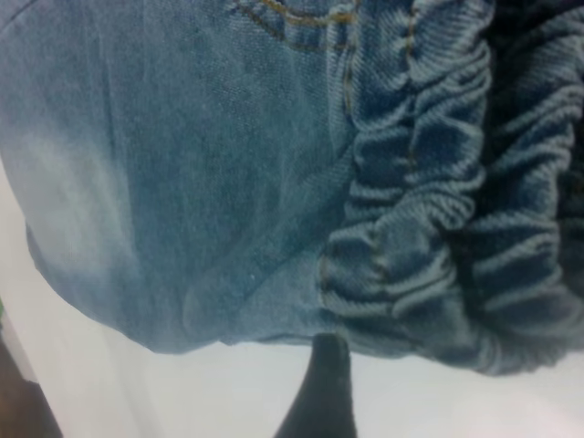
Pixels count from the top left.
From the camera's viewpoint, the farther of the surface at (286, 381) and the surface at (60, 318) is the surface at (60, 318).
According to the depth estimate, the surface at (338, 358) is 4.3 inches from the camera.
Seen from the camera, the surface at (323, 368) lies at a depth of 4.2 inches.
